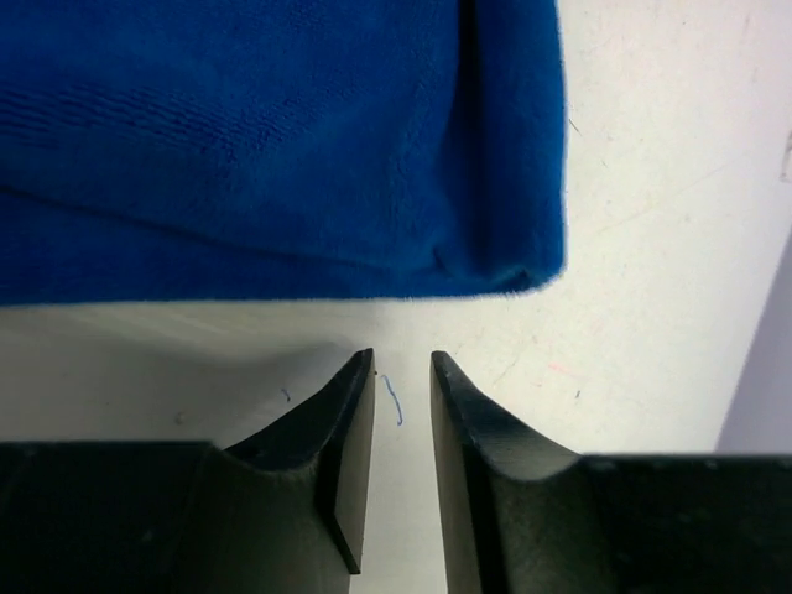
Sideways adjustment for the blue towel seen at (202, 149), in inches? The side-to-side move that centers the gripper on the blue towel seen at (202, 149) is 1.8 in left.
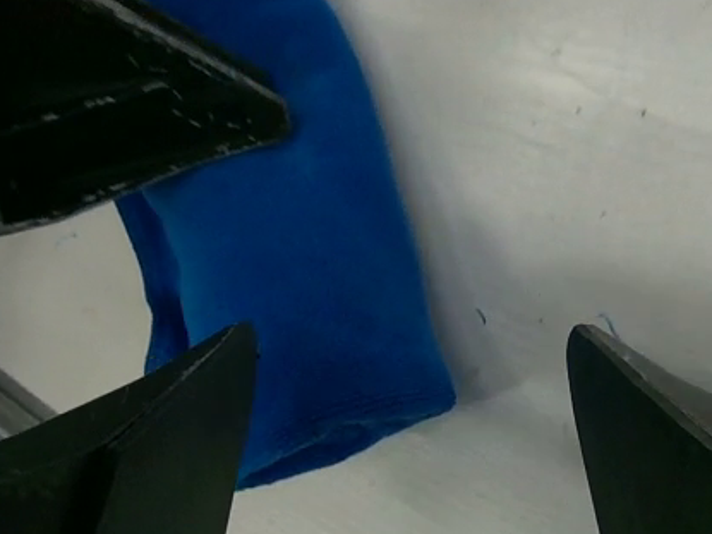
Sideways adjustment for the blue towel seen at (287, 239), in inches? The side-to-side move that centers the gripper on the blue towel seen at (287, 239) is 1.4 in left.
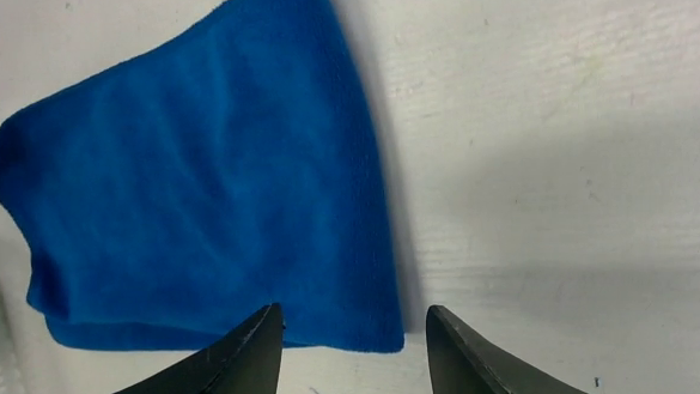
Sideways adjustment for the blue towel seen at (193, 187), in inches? The side-to-side move that centers the gripper on the blue towel seen at (193, 187) is 3.3 in left.
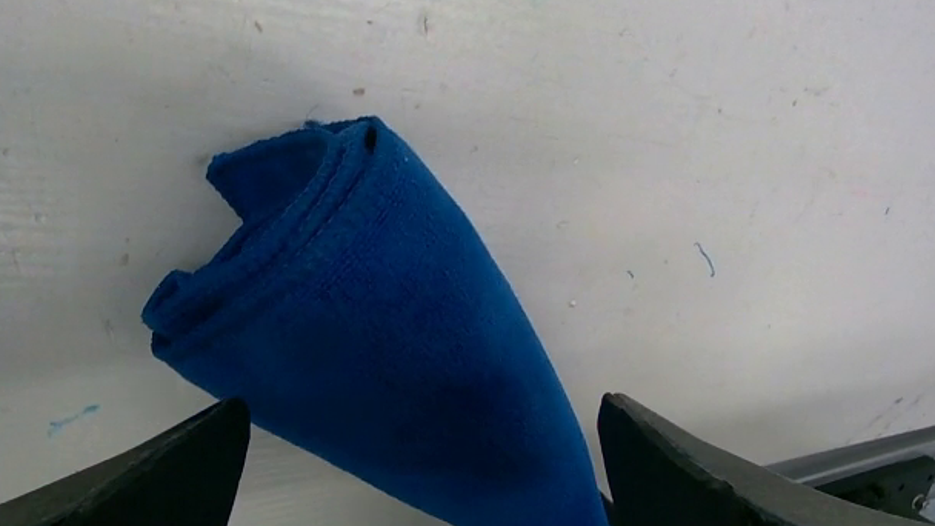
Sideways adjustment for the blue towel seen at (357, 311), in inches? The side-to-side move that centers the gripper on the blue towel seen at (357, 311) is 0.6 in left.
